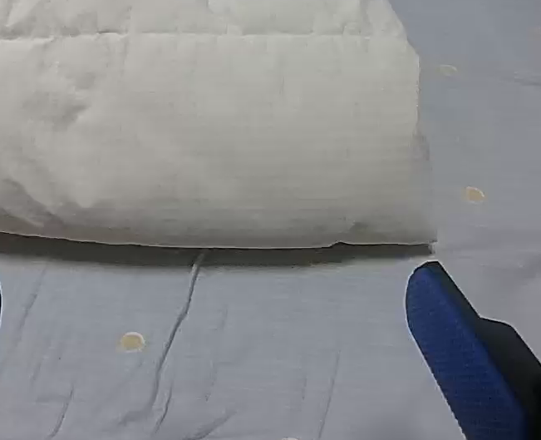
The bed at pixel (x=500, y=22) — depth? Report lengths in centimetres. Answer in JSON. -> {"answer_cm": 40.7}
Quick one: depth of the white quilt at pixel (x=93, y=71)? Report lengths in centimetres. Answer in JSON. -> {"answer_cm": 23.5}
Which is nearer to us in this shot, the point at (x=509, y=150) or the point at (x=419, y=239)? Answer in JSON. -> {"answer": "point at (x=419, y=239)"}
